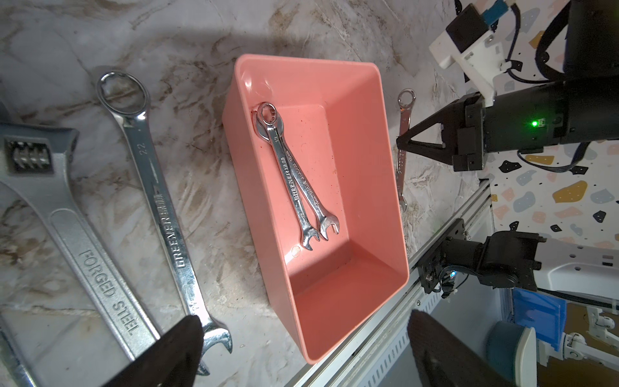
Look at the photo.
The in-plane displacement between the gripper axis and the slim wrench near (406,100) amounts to 18.3 centimeters right and 6.1 centimeters up.
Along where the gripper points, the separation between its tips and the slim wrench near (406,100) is 36.6 centimeters.
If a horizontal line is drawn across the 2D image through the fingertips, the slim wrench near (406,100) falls above it.
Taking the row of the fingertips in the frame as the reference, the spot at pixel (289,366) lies below it.
